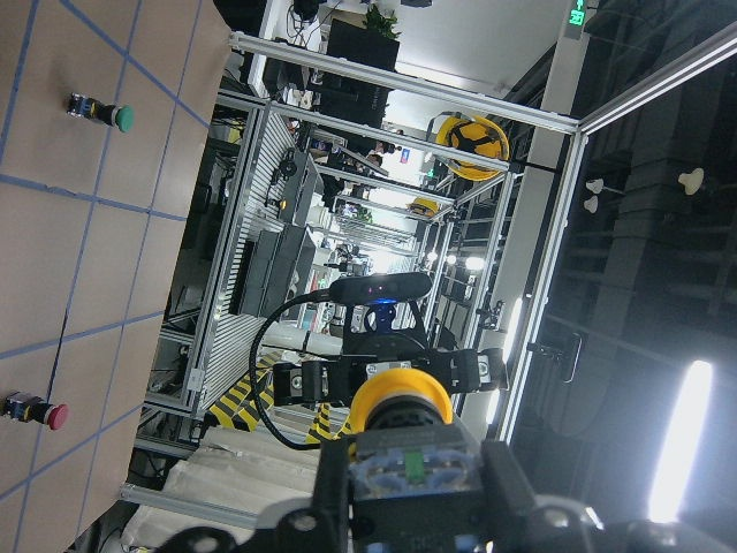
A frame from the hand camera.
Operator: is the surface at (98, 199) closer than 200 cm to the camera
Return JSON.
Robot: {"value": true}
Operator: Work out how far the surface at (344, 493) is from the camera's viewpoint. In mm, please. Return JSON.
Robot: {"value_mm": 123}
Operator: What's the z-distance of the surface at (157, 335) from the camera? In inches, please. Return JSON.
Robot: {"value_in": 52.6}
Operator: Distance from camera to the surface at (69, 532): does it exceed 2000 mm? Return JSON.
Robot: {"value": false}
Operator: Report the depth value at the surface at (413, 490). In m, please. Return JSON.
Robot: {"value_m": 0.125}
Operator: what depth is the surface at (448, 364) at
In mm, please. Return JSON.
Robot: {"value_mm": 335}
